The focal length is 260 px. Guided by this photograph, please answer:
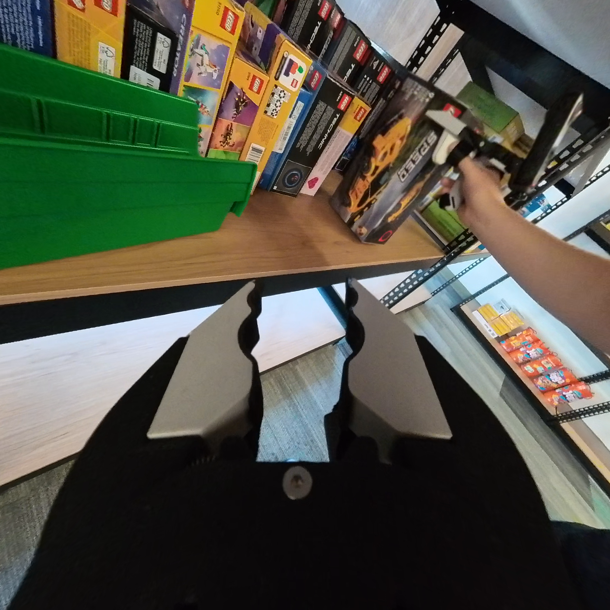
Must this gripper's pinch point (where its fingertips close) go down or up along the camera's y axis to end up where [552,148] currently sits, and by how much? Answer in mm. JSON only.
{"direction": "up", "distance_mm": 201}

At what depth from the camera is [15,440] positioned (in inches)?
20.25

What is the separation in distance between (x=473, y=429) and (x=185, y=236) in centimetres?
30.9

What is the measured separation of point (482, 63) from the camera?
91.1cm

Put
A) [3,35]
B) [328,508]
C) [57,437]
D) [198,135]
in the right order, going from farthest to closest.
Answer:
[57,437] > [198,135] > [3,35] > [328,508]

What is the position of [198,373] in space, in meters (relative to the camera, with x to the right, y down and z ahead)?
(-0.033, 0.021, 0.079)

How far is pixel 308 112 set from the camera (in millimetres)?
383

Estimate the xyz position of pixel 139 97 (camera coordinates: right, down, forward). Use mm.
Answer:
(-152, -191, 236)

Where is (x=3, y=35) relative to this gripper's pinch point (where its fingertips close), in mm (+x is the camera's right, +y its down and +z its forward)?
(-216, -180, 32)

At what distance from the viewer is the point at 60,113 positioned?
205 mm

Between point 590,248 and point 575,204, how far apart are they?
0.418m

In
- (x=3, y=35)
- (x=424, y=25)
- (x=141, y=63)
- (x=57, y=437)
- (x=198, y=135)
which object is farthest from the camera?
(x=424, y=25)

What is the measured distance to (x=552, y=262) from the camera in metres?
0.360

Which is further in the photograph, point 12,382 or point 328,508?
point 12,382

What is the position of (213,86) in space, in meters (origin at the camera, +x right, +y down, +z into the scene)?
(-0.099, -0.237, 0.278)

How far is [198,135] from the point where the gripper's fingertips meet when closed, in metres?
0.280

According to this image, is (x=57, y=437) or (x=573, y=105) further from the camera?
(x=57, y=437)

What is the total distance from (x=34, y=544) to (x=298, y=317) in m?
0.932

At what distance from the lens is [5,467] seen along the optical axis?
19.30 inches

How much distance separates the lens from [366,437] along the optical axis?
0.200ft

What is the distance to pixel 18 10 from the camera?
179 millimetres

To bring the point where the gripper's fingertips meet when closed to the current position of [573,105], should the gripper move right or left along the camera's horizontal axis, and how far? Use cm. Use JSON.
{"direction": "right", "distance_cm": 34.9}

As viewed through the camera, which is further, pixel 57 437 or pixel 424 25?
pixel 424 25

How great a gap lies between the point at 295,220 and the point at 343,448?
36.4 cm

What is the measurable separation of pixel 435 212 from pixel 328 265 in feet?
3.077

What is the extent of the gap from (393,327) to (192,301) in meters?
0.261

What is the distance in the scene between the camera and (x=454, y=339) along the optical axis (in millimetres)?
2214
